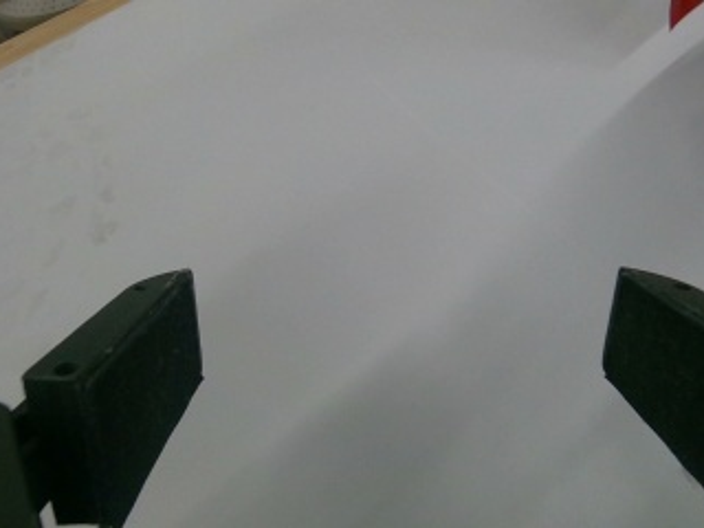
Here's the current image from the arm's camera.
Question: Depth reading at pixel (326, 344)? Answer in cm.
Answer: 15.3 cm

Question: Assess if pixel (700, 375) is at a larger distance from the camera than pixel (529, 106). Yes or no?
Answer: No

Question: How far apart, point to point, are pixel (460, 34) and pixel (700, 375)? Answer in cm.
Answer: 20.8 cm

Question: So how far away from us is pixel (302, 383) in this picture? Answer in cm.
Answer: 14.7 cm

